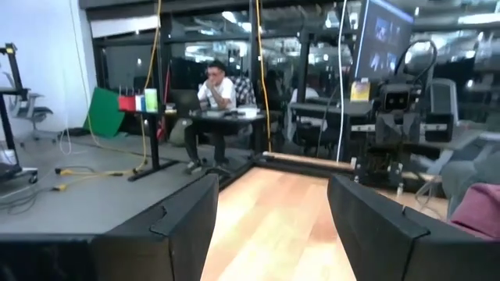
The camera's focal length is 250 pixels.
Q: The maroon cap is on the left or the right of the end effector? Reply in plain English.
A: I'd say right.
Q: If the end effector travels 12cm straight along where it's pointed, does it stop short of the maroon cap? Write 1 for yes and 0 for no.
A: 0
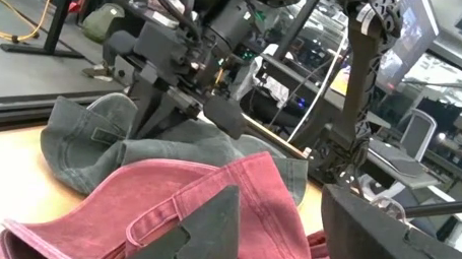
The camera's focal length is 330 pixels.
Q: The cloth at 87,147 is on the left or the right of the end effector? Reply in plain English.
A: I'd say left.
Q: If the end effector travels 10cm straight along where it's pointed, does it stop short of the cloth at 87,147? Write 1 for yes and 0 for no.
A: 1
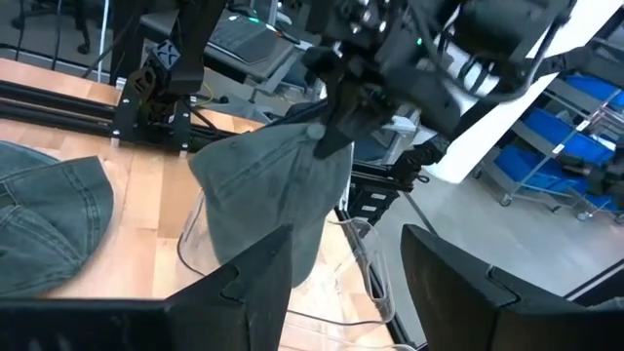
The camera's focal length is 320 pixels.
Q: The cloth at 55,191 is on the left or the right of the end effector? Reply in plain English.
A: I'd say left.
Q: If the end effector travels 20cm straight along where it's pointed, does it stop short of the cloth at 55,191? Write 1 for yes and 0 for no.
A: 1
